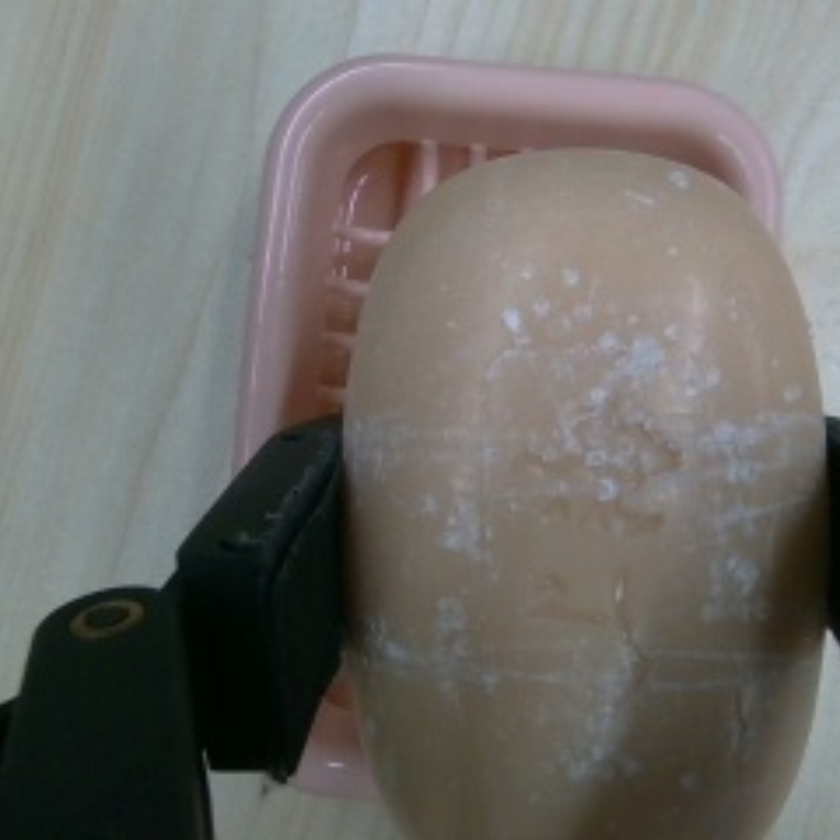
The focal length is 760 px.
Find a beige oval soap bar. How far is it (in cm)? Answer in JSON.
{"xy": [586, 425], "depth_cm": 7.4}
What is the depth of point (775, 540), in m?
0.079
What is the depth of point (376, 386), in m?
0.081
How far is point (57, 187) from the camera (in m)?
0.156
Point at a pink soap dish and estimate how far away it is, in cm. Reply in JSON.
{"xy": [393, 120], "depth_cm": 13.1}
